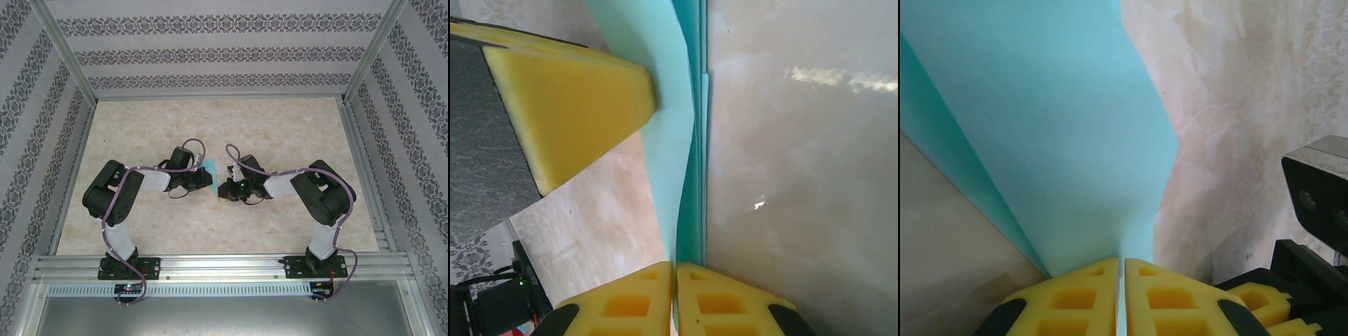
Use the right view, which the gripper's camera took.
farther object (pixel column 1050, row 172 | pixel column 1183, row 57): Pixel column 1183, row 57.
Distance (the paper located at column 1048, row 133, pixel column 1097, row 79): 2.3 cm.
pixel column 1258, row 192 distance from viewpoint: 18.9 cm.
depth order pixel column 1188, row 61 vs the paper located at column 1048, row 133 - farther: Pixel column 1188, row 61.
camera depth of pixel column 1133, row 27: 8.9 cm.
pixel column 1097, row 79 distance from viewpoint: 7.9 cm.
